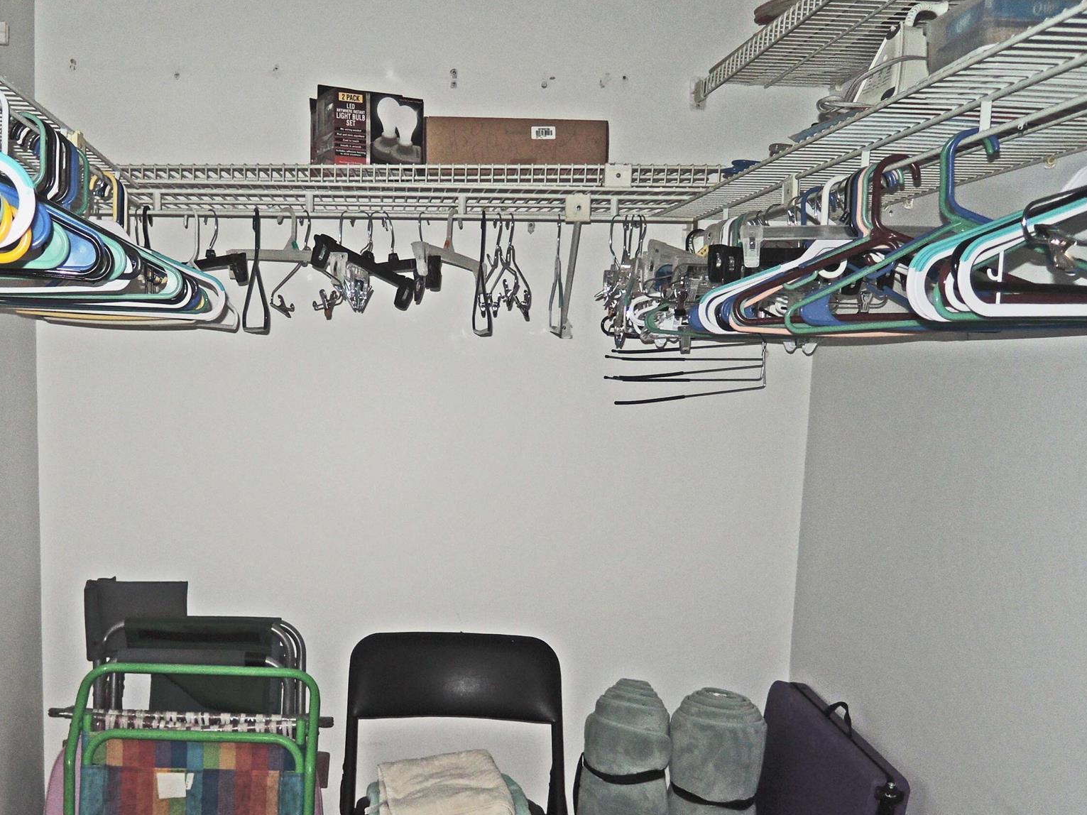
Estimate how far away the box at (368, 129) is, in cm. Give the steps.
Opposite edges: (311, 124), (425, 124)
Actual span ≈ 23.2 cm
Span in the image = 425 − 311 = 114 px
Focal length ≈ 1010 px
Depth = focal length × actual span / span in the image = 1010 × 23.2 / 114 = 205.5 cm
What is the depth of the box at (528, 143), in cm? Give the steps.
Opposite edges: (426, 139), (608, 141)
Actual span ≈ 39.0 cm
Span in the image = √((608 − 426)² + (141 − 139)²) = 182 px
Depth = focal length × actual span / span in the image = 1010 × 39.0 / 182 = 216.4 cm
